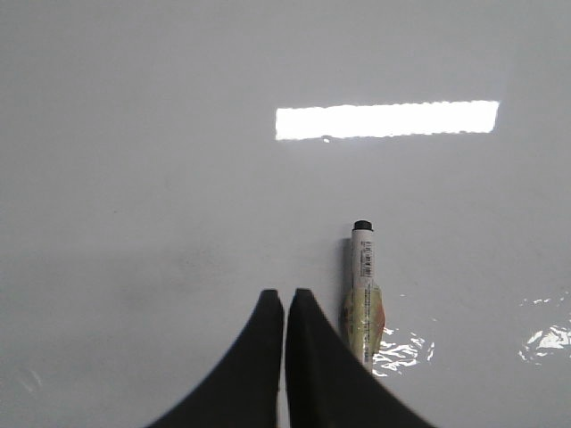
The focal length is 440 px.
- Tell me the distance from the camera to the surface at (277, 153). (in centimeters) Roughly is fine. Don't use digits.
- thirty-five centimetres
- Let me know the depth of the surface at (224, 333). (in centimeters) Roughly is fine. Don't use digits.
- thirty-two centimetres
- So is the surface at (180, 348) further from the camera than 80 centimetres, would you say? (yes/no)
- no
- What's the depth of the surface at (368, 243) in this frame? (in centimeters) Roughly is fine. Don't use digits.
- thirty-one centimetres
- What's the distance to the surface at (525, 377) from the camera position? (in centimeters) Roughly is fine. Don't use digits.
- thirty-three centimetres
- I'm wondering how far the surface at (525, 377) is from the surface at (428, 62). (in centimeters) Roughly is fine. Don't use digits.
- twenty-six centimetres
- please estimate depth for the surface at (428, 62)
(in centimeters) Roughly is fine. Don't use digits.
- thirty-nine centimetres
